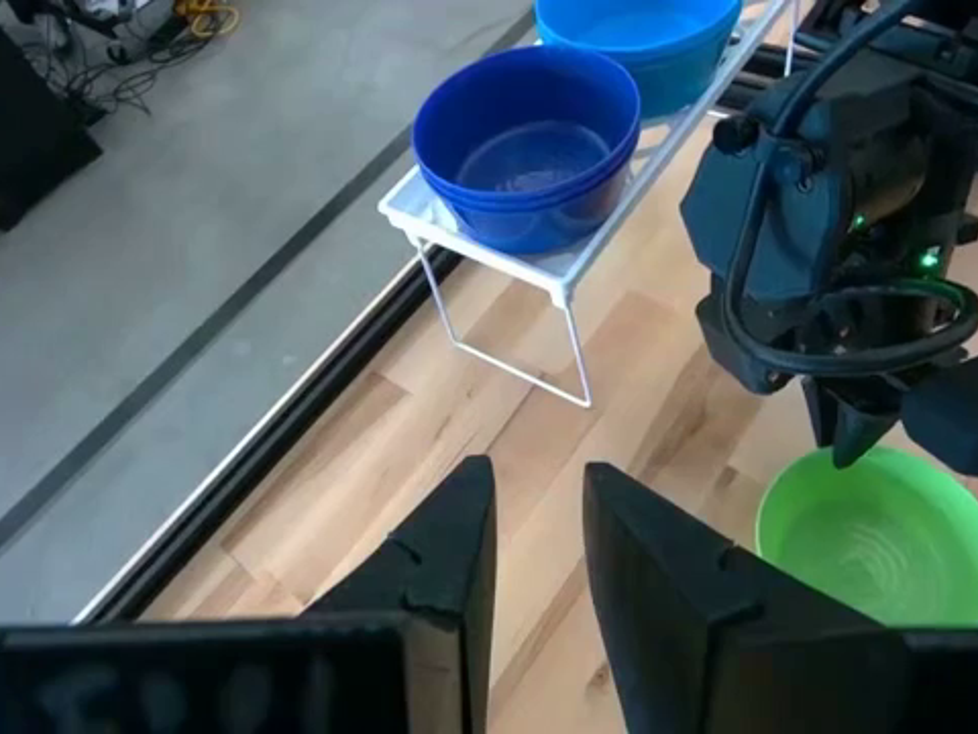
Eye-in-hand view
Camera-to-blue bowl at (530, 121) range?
39.9 cm

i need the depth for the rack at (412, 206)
39.5 cm

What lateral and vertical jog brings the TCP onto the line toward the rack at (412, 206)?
5.4 cm to the left; 1.4 cm up

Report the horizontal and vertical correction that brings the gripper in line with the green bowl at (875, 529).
21.9 cm to the right; 16.3 cm down

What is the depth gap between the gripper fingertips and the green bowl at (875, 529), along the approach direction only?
23.6 cm

